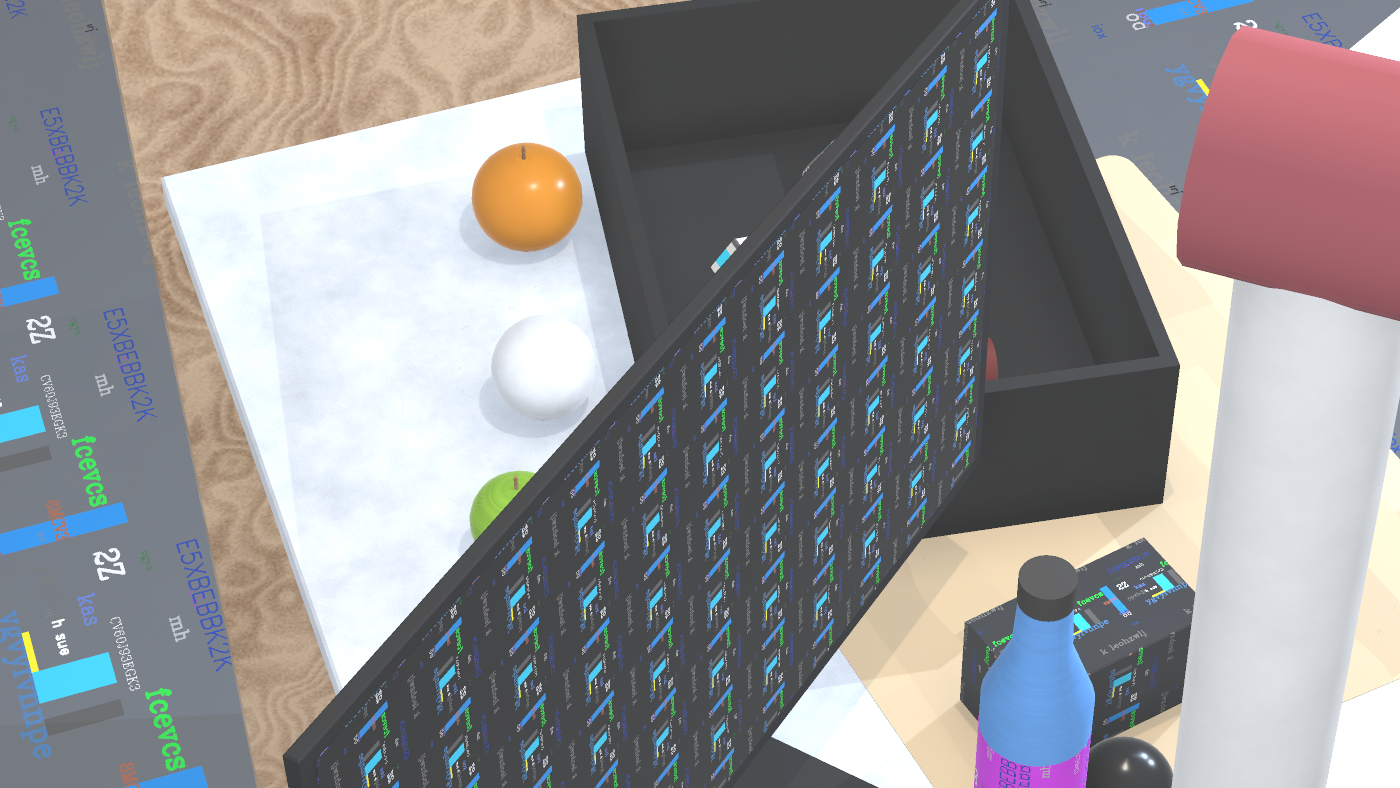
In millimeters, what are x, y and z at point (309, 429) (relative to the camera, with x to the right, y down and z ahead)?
(-249, 23, 1976)

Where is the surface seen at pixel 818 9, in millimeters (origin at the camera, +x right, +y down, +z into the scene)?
(80, -260, 2097)

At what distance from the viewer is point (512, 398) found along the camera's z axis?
6.380ft

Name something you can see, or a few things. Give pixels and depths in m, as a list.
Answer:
- ball [543,367]: 1.930 m

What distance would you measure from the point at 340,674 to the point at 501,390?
222 mm

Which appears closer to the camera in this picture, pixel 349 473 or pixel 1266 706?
pixel 1266 706

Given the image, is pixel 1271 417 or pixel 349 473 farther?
pixel 349 473

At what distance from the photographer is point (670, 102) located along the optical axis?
2.131m

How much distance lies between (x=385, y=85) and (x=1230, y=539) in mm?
1167

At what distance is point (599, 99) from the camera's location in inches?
79.25

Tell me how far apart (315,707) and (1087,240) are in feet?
3.215

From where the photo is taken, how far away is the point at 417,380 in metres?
2.005

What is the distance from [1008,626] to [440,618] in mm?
555

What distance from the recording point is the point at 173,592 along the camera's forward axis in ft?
10.045

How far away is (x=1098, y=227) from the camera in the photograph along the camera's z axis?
193.9 cm

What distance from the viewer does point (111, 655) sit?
9.863 ft

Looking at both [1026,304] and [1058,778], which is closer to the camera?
[1058,778]

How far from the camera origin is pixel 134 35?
213.2 cm
